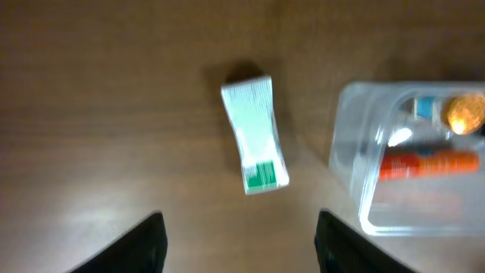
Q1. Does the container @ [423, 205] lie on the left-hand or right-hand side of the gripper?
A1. Right.

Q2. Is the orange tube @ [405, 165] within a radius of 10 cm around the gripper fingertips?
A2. No.

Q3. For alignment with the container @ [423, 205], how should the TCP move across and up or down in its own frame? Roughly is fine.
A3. Right 25 cm, then down 16 cm.

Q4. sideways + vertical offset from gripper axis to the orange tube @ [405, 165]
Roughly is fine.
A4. Right 19 cm, then down 8 cm.

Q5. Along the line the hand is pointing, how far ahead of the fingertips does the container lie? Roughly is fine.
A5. Roughly 19 cm.

